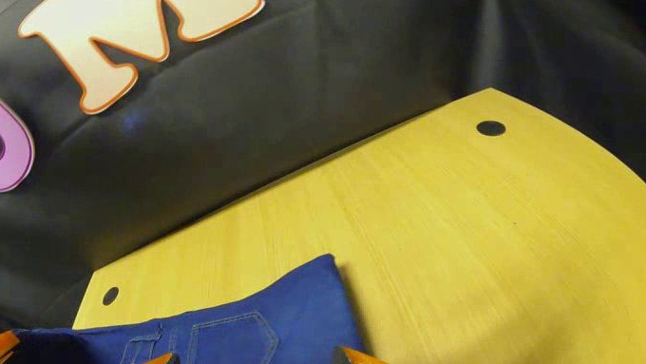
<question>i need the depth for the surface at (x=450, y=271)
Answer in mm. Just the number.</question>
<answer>320</answer>
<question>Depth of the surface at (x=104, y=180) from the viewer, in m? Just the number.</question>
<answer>0.469</answer>
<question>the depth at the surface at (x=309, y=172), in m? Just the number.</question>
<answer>0.597</answer>
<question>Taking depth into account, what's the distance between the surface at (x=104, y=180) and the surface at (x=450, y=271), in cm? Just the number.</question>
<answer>60.0</answer>
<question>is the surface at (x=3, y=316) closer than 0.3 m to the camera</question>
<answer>No</answer>
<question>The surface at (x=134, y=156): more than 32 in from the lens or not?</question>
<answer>No</answer>
